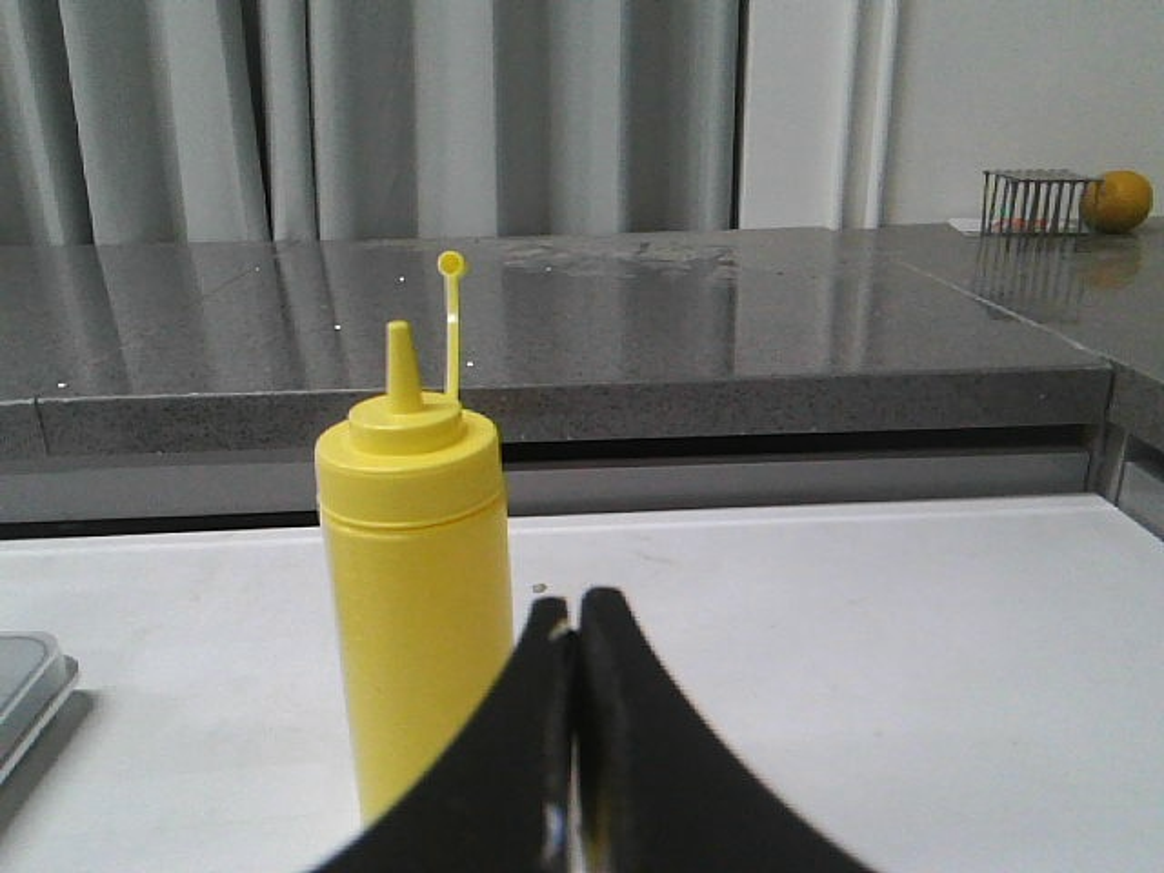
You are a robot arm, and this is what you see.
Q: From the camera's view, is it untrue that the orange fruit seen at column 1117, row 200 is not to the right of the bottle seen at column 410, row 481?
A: Yes
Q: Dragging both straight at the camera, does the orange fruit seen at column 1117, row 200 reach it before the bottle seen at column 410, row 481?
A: No
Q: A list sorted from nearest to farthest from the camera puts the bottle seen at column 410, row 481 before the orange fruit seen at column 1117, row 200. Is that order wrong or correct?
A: Correct
